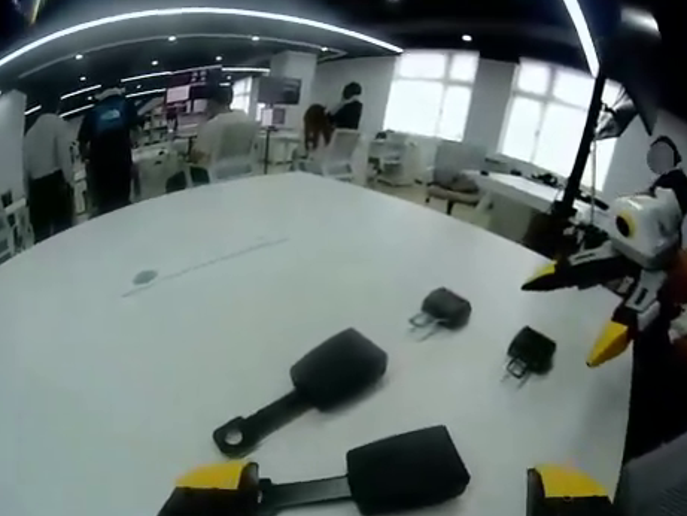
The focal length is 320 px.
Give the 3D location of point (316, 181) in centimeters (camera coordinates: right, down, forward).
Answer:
(-9.1, -25.5, 102.8)

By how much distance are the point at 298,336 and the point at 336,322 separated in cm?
4.6

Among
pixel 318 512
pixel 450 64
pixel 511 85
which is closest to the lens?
pixel 318 512

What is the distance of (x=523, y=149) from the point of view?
4.035 m

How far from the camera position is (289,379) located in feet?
0.836

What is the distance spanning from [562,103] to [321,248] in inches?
192.04

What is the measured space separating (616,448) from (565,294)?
1.102 ft

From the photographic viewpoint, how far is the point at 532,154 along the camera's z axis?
3.955m

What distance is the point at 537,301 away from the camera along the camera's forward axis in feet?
1.379

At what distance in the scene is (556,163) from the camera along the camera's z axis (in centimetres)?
371.3

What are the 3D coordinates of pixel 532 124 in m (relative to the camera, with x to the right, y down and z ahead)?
(2.674, -2.159, 3.848)

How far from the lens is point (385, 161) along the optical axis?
406.0 centimetres

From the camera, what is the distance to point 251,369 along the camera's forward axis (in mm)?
263

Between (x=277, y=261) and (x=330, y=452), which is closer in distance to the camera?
(x=330, y=452)

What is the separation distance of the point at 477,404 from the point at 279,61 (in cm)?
682.2

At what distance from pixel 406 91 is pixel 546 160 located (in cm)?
270.1

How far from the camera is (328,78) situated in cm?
614.0

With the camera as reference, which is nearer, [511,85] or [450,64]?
[511,85]

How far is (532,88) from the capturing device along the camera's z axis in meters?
3.693

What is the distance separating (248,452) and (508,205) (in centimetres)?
231.2

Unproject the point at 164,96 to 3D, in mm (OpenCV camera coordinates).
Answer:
(-2618, -2470, 3655)

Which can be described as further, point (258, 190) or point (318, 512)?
point (258, 190)

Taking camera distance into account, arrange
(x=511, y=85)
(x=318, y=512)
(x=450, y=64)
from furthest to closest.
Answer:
(x=450, y=64), (x=511, y=85), (x=318, y=512)
